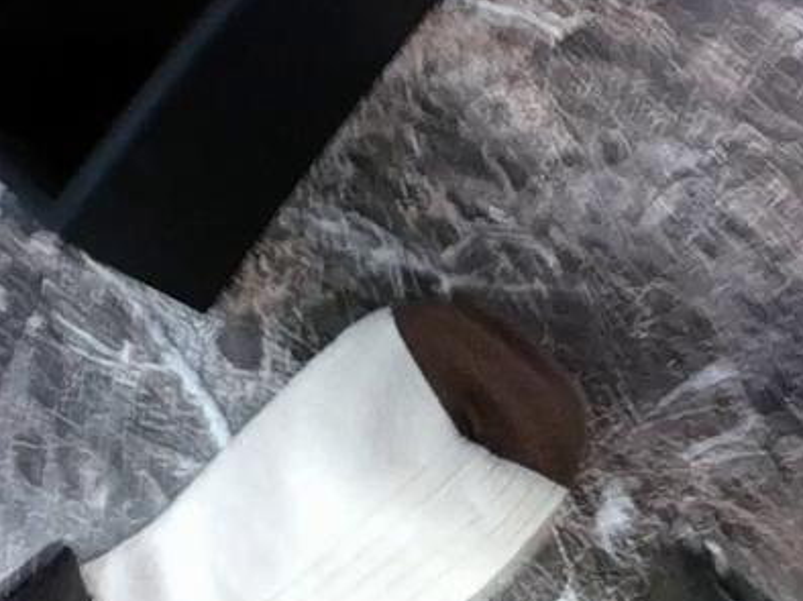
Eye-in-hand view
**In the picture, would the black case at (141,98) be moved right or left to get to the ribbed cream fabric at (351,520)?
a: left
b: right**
b

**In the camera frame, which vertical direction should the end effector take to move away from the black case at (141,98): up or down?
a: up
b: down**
b

